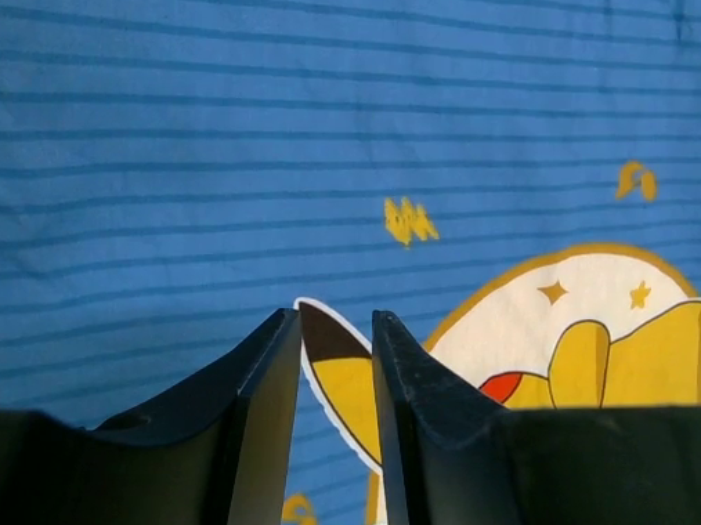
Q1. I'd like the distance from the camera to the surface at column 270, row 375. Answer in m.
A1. ~0.103m

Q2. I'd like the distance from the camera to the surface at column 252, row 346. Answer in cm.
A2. ~11.2cm

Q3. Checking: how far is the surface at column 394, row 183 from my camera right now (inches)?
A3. ~9.0in

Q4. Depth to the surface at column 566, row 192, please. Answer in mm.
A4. ~263mm

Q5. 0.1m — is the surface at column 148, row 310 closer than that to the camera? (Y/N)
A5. N

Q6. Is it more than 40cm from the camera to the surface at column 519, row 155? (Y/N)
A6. N

